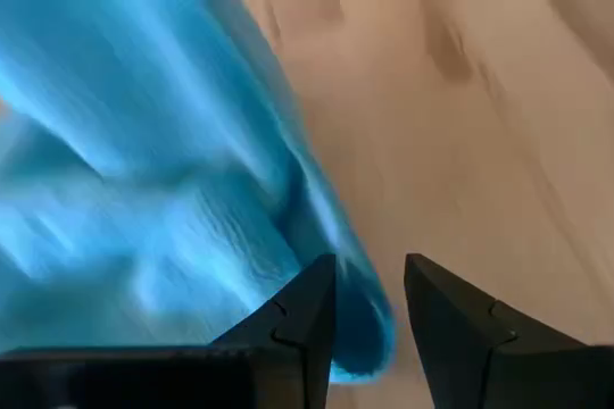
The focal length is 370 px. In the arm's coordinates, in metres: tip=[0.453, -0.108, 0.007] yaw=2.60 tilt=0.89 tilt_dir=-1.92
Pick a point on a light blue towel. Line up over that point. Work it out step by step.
Light blue towel: pixel (159, 210)
Where the gripper would land: (379, 278)
Error right in the image ≈ -0.077 m
Error up in the image ≈ 0.026 m
Image right, in the arm's axes = (cos(yaw), sin(yaw)) = (cos(2.60), sin(2.60)) = (-0.857, 0.516)
Image up, in the arm's axes = (-sin(yaw), cos(yaw)) = (-0.516, -0.857)
Move = error right * image right + error up * image up = -0.077 * (-0.857, 0.516) + 0.026 * (-0.516, -0.857) = (0.053, -0.062) m
Target = tip + move = (0.453, -0.108) + (0.053, -0.062) = (0.506, -0.170) m
Length of the move = sqrt(0.053^2 + (-0.062)^2) = 0.082 m
Lined up before the move (within 0.02 m)? 0.082 >= 0.02, so no
